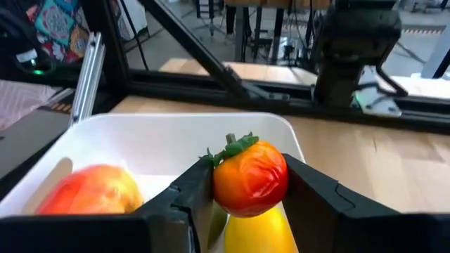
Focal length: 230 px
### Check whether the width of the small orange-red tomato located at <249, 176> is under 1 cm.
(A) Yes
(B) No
(B) No

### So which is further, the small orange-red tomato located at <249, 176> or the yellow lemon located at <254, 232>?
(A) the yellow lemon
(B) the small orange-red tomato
(A) the yellow lemon

